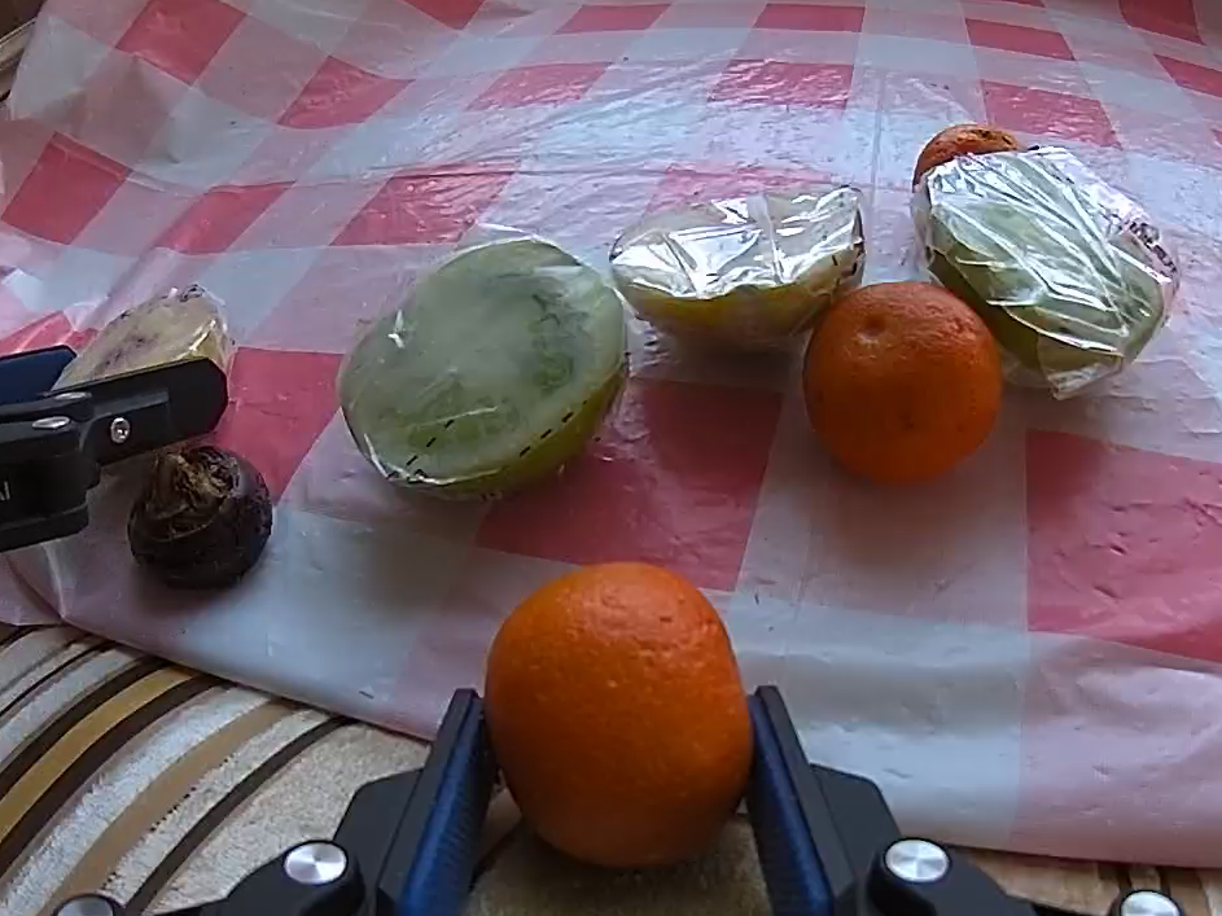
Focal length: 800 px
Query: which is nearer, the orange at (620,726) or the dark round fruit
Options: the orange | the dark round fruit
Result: the orange
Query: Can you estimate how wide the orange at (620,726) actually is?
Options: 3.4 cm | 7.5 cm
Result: 3.4 cm
